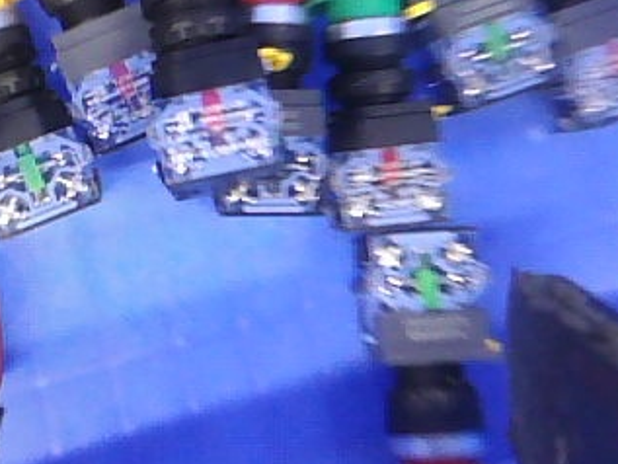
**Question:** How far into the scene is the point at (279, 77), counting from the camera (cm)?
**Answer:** 29.1 centimeters

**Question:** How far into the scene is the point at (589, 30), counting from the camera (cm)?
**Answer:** 30.5 centimeters

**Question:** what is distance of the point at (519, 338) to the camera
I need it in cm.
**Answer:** 11.4 centimeters

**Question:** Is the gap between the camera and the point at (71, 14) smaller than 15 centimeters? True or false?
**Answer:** false

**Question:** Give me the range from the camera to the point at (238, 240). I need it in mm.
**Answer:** 314 millimeters

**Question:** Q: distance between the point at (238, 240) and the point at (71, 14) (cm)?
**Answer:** 9.1 centimeters

